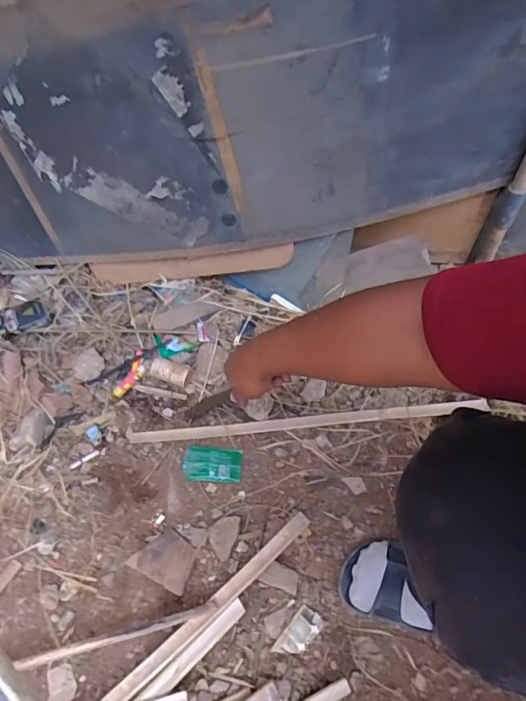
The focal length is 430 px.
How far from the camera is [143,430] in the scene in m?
0.777

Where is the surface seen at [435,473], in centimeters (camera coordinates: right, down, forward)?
(12.1, 8.6, 30.1)

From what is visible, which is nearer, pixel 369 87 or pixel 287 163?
pixel 369 87

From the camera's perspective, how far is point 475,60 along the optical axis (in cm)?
62.4

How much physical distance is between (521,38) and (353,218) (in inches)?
13.02

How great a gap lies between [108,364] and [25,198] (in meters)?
0.375

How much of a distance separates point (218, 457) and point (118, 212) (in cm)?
49.4

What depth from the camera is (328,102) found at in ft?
2.039

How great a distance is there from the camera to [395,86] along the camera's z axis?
627 millimetres

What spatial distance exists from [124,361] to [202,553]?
393 millimetres

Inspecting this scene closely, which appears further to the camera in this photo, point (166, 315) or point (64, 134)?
point (166, 315)

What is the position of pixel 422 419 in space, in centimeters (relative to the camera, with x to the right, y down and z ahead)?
(28.4, 12.3, 77.0)

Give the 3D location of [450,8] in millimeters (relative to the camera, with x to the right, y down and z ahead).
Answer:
(242, -442, 557)

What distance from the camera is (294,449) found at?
759mm

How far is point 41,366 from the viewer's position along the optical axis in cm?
83.7

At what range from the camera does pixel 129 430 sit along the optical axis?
2.531ft

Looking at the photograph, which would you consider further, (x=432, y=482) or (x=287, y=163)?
(x=287, y=163)

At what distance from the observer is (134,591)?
64.2 centimetres

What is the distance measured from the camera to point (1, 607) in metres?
0.646

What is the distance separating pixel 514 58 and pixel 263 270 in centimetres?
51.1

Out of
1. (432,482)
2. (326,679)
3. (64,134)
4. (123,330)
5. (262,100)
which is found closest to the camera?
(432,482)

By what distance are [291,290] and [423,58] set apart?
1.426ft

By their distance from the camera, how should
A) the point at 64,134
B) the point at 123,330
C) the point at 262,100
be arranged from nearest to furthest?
1. the point at 262,100
2. the point at 64,134
3. the point at 123,330
